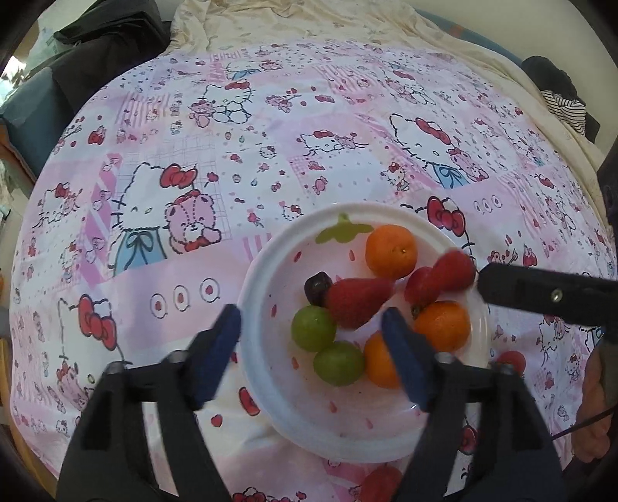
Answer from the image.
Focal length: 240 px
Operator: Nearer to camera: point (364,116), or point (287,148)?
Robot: Point (287,148).
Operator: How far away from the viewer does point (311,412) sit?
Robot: Somewhere near 13.0 cm.
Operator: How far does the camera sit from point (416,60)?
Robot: It's about 49.2 cm away.
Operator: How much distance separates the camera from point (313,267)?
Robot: 18.3 cm, roughly.
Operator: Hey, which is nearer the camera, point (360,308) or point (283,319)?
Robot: Point (360,308) is closer to the camera.
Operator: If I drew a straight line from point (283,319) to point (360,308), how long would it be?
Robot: 6.3 cm or so.
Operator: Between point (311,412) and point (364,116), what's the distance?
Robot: It comes to 33.0 cm.
